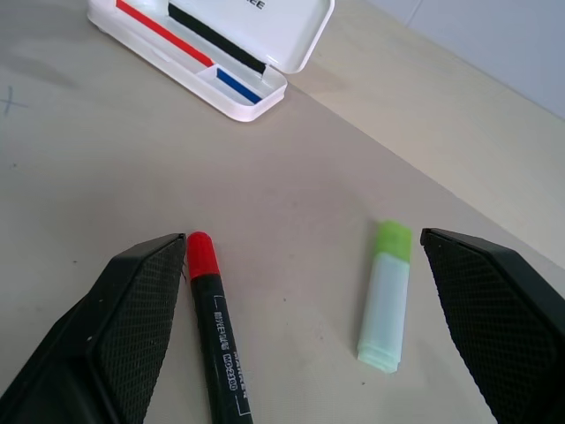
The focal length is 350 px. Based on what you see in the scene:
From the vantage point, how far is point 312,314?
0.727 feet

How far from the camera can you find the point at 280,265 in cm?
23.6

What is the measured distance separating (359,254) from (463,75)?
486mm

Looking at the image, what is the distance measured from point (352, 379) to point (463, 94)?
1.673ft

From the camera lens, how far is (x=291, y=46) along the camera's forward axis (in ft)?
1.04

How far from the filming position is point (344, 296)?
0.777ft

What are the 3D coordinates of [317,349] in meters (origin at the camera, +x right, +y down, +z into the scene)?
(0.024, 0.082, 0.209)

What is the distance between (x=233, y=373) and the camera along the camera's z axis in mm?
174

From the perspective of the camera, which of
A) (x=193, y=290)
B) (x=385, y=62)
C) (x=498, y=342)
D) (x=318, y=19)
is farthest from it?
(x=385, y=62)

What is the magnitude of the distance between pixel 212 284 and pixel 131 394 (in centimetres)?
13.2

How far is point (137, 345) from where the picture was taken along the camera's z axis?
2.67 inches

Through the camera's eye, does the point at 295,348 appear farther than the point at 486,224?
No

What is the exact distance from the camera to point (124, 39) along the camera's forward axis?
314mm

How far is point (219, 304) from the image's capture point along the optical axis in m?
0.19

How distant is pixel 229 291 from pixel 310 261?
62mm

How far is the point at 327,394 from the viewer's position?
19.4 cm

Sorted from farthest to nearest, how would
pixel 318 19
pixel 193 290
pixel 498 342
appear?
pixel 318 19 > pixel 193 290 > pixel 498 342

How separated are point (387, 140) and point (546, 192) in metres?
0.22

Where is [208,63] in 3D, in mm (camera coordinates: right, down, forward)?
(-65, -141, 328)

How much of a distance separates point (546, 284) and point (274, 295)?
0.17 m

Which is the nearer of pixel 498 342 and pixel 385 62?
pixel 498 342

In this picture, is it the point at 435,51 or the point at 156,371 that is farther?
the point at 435,51

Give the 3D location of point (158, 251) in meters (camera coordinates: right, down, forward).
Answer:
(-0.028, 0.009, 0.082)
